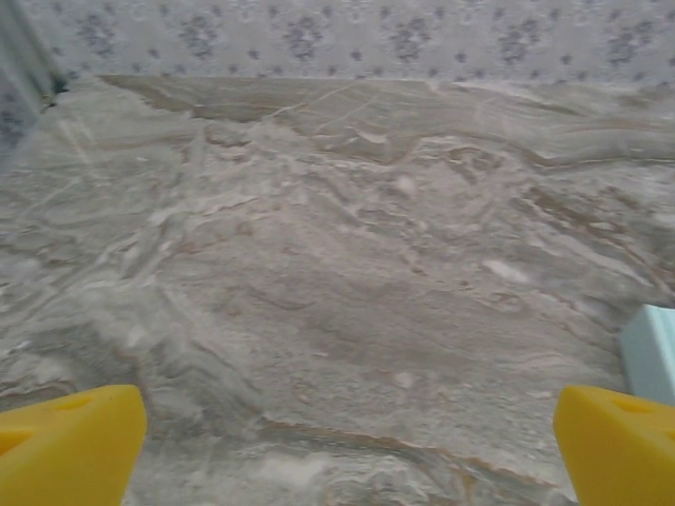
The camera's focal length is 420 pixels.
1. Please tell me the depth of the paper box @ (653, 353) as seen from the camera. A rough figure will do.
Maybe 23 centimetres.
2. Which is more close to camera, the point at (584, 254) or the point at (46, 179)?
The point at (584, 254).
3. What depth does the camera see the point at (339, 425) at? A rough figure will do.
Looks like 24 centimetres.
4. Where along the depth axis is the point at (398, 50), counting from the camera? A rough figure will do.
45 centimetres from the camera.
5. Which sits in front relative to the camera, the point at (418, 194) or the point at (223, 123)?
the point at (418, 194)
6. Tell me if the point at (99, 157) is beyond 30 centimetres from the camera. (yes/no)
Yes.
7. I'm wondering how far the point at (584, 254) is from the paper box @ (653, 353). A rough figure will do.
~10 centimetres
